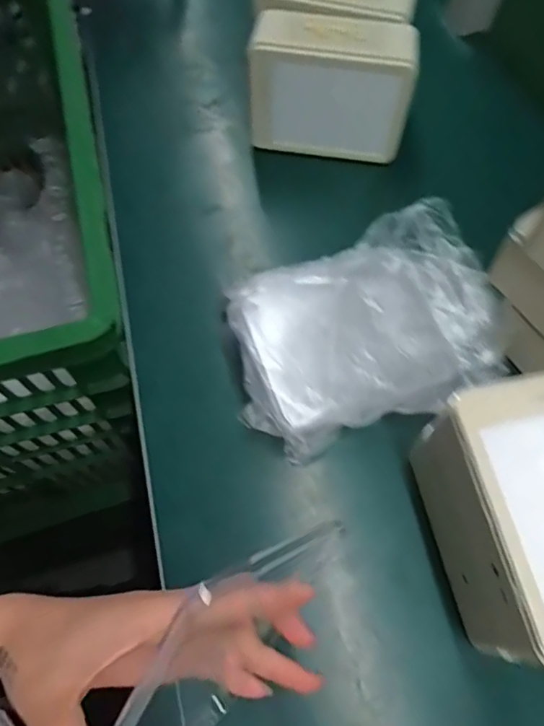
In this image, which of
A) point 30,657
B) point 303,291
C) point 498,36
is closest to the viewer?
point 30,657

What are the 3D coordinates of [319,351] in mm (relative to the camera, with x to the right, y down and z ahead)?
(34, -8, 391)

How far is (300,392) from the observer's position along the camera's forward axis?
0.379 meters

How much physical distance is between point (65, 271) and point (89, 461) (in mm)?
217

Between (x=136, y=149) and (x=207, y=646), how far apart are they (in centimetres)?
54.4

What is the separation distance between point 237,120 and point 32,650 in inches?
19.31

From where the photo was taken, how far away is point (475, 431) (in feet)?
0.970

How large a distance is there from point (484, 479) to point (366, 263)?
19.0 cm

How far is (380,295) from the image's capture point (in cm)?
41.0

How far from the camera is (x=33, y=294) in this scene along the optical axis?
57.7 cm

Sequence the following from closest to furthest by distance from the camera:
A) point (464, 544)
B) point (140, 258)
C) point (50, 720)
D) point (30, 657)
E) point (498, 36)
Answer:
point (50, 720), point (30, 657), point (464, 544), point (140, 258), point (498, 36)

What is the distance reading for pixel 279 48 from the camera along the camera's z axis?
43.4 cm

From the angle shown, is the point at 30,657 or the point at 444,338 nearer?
the point at 30,657

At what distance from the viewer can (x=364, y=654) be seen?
34.5 centimetres

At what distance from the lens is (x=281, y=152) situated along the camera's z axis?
1.715 ft

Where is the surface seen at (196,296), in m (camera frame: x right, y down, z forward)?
(-0.067, -0.059, 0.479)

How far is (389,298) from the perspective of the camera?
41.1 centimetres

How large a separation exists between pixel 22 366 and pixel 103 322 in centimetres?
6.3

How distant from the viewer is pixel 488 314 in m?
0.412

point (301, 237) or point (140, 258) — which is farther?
point (301, 237)

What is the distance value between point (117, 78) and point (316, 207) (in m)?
0.253

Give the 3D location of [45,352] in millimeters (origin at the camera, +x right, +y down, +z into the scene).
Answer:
(-150, -7, 355)

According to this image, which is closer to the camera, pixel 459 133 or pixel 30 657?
pixel 30 657
